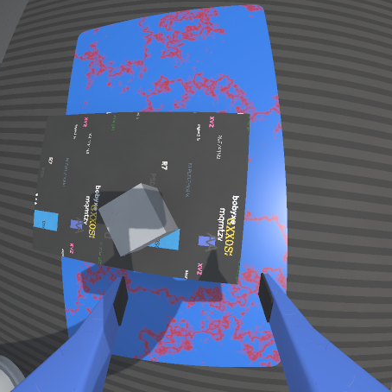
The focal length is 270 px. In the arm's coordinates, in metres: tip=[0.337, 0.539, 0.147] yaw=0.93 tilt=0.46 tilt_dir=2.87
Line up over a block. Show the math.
Block: at (137, 218)
Spot straight below the gripper: (211, 258)
Error right in the image ≈ -0.051 m
Error up in the image ≈ 0.037 m
Image right, in the arm's axes = (cos(yaw), sin(yaw)) = (cos(0.93), sin(0.93)) = (0.598, 0.802)
Image up, in the arm's axes = (-sin(yaw), cos(yaw)) = (-0.802, 0.598)
Move = error right × image right + error up × image up = -0.051 × (0.598, 0.802) + 0.037 × (-0.802, 0.598) = (-0.060, -0.019) m
Goal = tip + move = (0.337, 0.539) + (-0.060, -0.019) = (0.277, 0.520) m
Distance to move = √((-0.060)² + (-0.019)²) = 0.063 m
Lined up already (within 0.02 m)? 0.063 ≥ 0.02, so no
